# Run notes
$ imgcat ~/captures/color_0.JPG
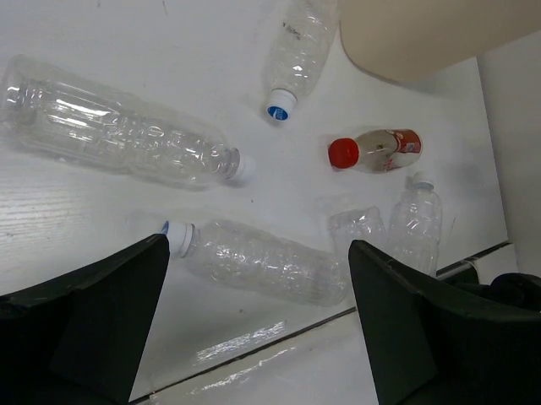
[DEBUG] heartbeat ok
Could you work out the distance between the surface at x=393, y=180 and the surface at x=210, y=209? The distance is about 32.0 cm.
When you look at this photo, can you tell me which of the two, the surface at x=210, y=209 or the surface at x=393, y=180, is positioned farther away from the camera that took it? The surface at x=393, y=180, I'd say.
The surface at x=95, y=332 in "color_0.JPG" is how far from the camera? About 8.9 cm.
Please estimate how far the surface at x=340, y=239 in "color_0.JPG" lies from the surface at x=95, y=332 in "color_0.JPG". Roughly 38.6 cm.
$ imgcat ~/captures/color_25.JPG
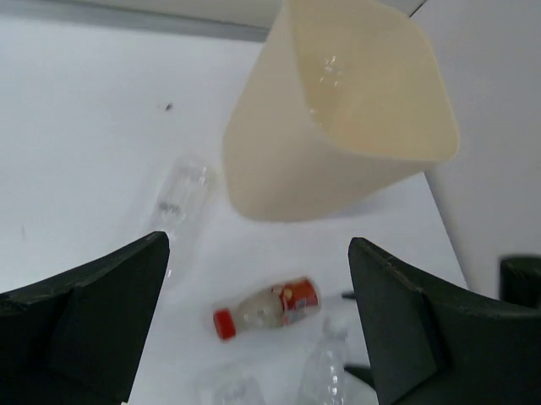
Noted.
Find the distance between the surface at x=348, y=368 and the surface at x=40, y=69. That's roughly 57.2 cm.
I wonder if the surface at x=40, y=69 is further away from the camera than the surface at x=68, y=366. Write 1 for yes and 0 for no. 1
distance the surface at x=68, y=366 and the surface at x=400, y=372 I'd say 8.5 cm.
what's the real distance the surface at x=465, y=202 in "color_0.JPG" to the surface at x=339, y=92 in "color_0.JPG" Around 37.2 cm.
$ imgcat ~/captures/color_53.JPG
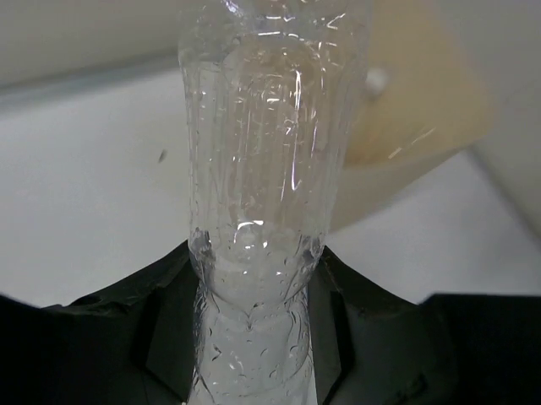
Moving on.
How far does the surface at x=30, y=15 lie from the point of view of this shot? Looks like 42.3 cm.
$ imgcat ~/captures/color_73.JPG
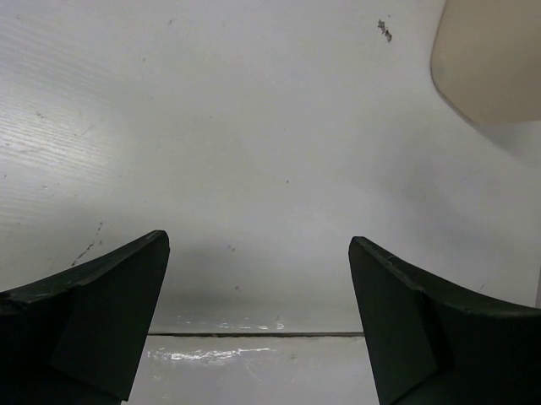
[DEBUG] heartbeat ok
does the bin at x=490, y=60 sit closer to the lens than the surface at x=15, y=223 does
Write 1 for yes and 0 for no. 0
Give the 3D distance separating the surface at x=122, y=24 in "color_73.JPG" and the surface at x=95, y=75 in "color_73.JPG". Around 4.9 cm, point to point.
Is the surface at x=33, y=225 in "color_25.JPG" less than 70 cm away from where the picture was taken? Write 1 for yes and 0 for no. 1
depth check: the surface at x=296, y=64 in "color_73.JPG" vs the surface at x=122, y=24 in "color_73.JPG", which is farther That would be the surface at x=296, y=64 in "color_73.JPG".
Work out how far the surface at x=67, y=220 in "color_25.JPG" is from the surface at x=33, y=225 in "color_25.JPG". Around 3.6 cm, point to point.
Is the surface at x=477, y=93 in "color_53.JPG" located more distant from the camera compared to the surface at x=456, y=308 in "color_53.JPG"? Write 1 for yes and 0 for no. 1
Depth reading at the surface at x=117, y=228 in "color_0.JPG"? Looks like 29.7 cm.
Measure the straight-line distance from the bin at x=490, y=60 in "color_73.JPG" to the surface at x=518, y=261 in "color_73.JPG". About 41.8 cm apart.
